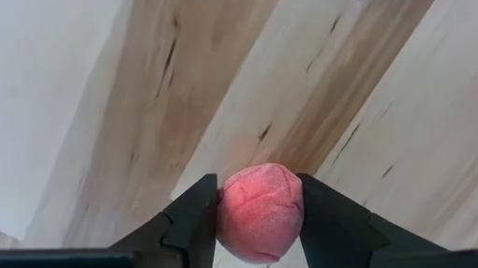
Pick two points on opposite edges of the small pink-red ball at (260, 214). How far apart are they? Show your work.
Physical size ≈ 3.1 cm
Endpoints: (260, 164), (260, 263)
Apparent size = 263 − 164 = 99 px
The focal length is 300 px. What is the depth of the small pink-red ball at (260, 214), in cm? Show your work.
Depth = focal length × physical size ÷ apparent size = 300 × 3.1 ÷ 99 = 9.4 cm
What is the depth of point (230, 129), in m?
0.110
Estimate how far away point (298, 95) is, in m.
0.107
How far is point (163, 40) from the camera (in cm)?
10.1
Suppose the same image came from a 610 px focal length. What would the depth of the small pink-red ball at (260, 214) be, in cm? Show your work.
Depth = focal length × physical size ÷ apparent size = 610 × 3.1 ÷ 99 = 19.1 cm
